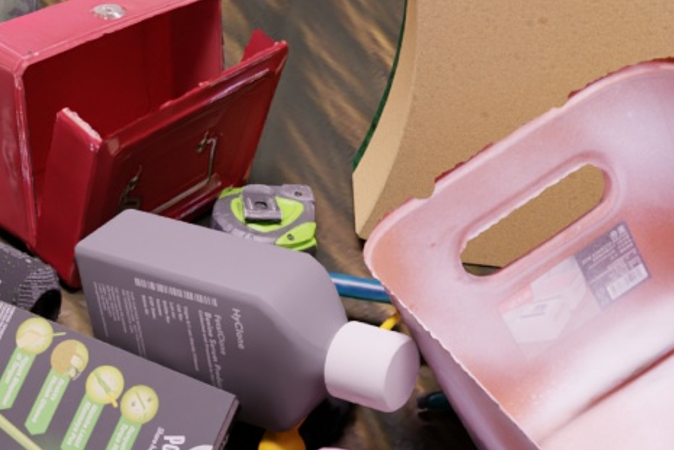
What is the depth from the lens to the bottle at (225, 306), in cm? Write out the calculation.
Opposite edges: (90, 235), (398, 411)
True size parallel to the image plane ≈ 17.3 cm
Size in pixels = √((398 − 90)² + (411 − 235)²) = 355 px
Focal length ≈ 1330 px
Distance from the camera = focal length × true size / size in pixels = 1330 × 17.3 / 355 = 64.8 cm
